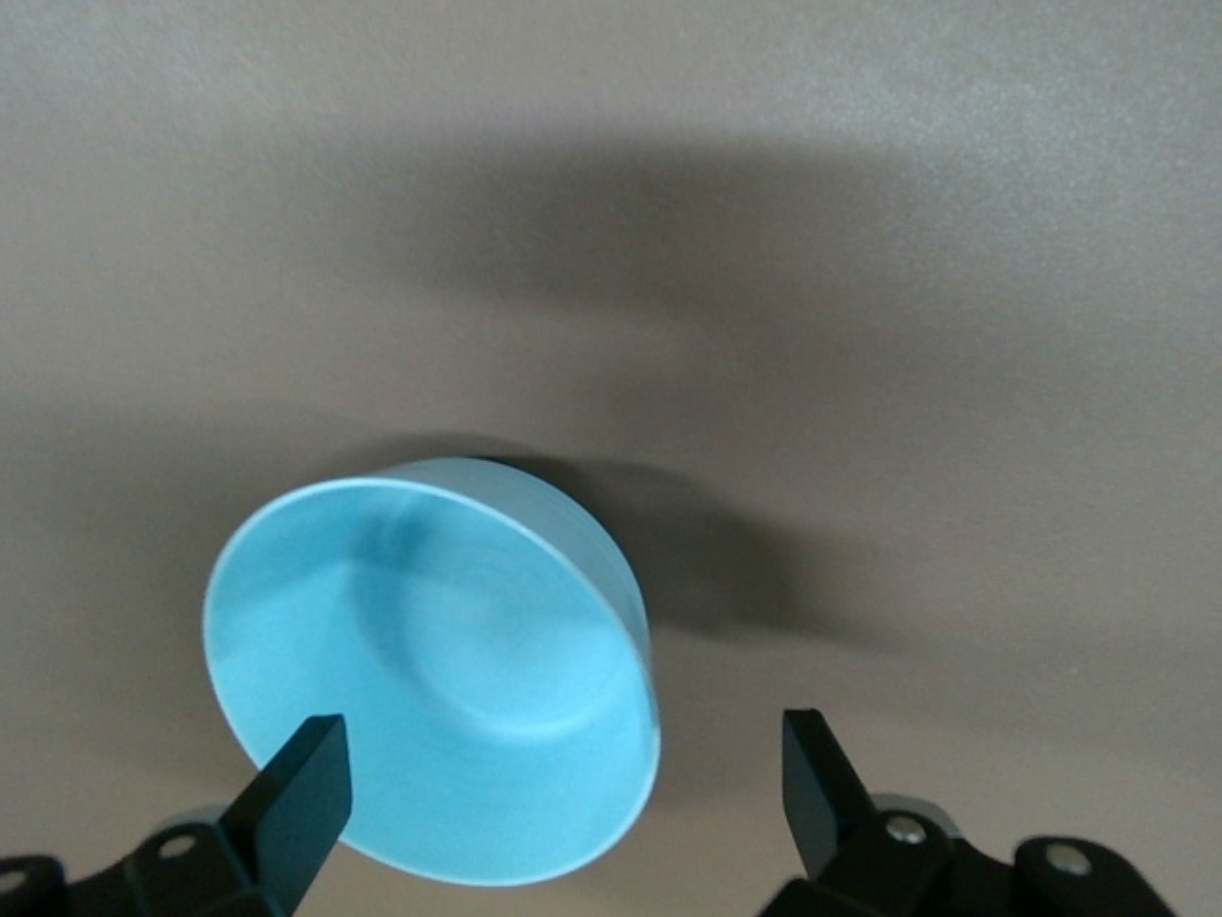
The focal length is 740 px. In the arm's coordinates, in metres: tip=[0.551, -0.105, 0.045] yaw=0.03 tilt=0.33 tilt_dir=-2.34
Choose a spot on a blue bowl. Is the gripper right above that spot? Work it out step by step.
Blue bowl: at (434, 679)
Where the gripper would land: (620, 607)
Error right in the image ≈ -0.062 m
Error up in the image ≈ -0.033 m
Image right, in the arm's axes = (cos(yaw), sin(yaw)) = (cos(0.03), sin(0.03)) = (1.000, 0.030)
Image up, in the arm's axes = (-sin(yaw), cos(yaw)) = (-0.030, 1.000)
Move = error right × image right + error up × image up = -0.062 × (1.000, 0.030) + (-0.033) × (-0.030, 1.000) = (-0.061, -0.035) m
Goal = tip + move = (0.551, -0.105) + (-0.061, -0.035) = (0.490, -0.140) m
Length of the move = √((-0.061)² + (-0.035)²) = 0.070 m
Lined up (within 0.02 m)? 0.070 ≥ 0.02, so no
